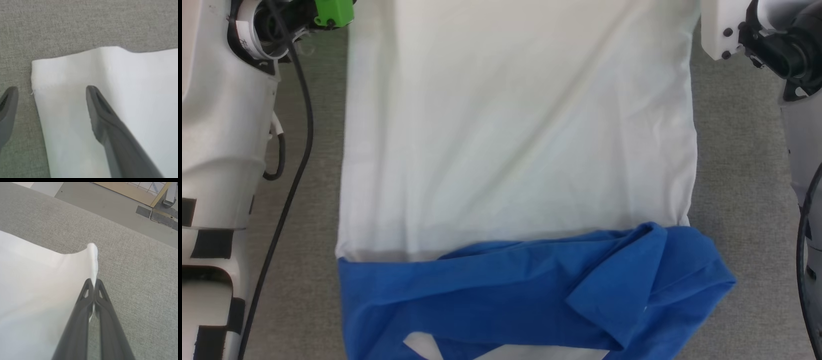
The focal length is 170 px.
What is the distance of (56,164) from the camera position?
0.362ft

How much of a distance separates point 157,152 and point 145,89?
0.147ft

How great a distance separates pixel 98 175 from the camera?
0.117m

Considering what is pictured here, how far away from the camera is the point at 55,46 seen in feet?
0.391

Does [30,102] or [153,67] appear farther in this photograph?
[153,67]

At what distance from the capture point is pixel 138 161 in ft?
0.234

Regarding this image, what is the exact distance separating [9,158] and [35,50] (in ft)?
0.237

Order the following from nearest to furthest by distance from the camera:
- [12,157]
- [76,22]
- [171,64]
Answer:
[12,157] → [76,22] → [171,64]

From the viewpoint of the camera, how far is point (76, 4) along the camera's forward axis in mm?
130

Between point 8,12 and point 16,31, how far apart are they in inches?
0.60

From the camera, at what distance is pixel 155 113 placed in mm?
139

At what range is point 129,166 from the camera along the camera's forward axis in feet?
0.232

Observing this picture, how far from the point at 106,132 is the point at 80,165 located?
42 mm

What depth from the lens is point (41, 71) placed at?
112mm

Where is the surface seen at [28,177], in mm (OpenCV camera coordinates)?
(-37, 55, 104)

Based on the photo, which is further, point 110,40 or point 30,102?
point 110,40

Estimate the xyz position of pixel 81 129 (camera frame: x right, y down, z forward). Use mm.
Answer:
(-5, 26, 117)

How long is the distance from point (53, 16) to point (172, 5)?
10.6 cm

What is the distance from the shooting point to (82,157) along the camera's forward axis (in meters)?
0.115

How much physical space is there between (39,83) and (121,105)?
58 millimetres

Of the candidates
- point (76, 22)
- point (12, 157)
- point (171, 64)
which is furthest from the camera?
point (171, 64)

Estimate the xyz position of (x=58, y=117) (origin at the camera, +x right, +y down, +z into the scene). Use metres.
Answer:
(-0.020, 0.018, 0.113)
